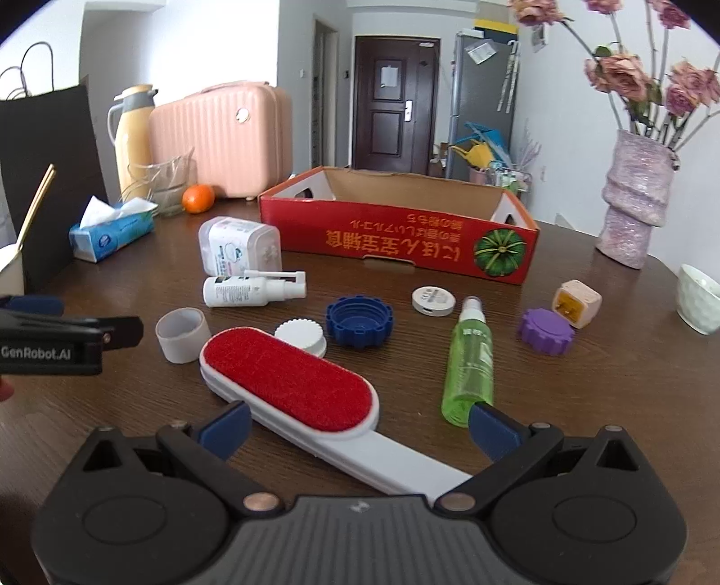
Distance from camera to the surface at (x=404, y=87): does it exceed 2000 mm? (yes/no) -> yes
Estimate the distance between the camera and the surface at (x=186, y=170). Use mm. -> 560 mm
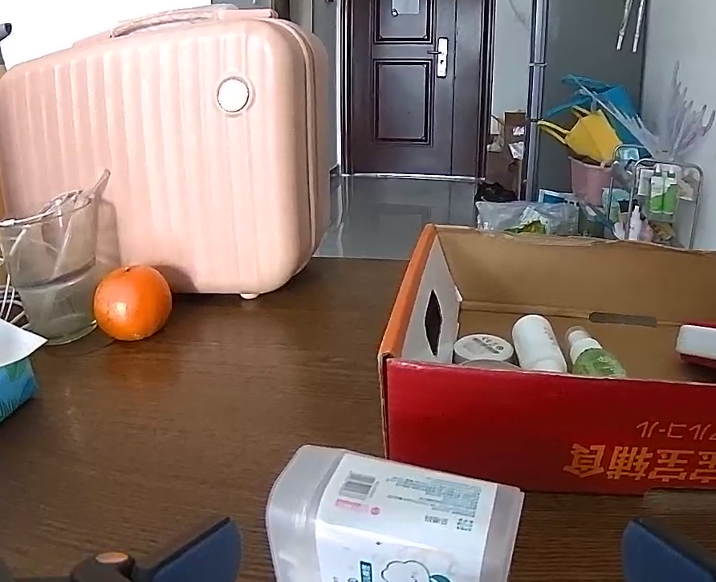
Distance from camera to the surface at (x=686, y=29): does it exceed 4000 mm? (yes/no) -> no
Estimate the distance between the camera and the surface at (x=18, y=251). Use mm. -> 453 mm
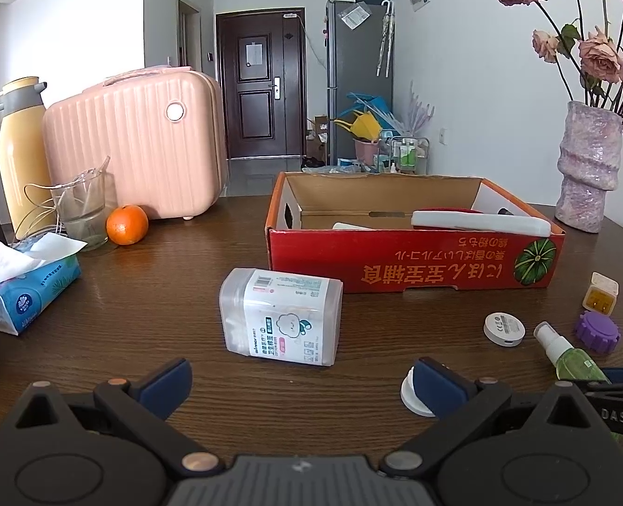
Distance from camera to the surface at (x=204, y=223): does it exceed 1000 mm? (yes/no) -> no
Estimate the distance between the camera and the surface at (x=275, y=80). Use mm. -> 4274 mm
